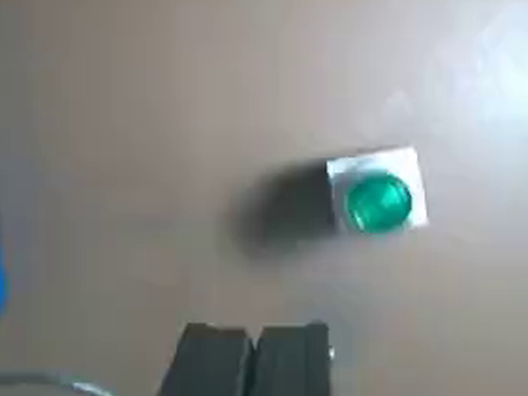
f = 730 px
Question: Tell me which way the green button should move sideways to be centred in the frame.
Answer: Left.

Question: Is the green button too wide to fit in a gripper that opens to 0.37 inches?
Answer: Yes.

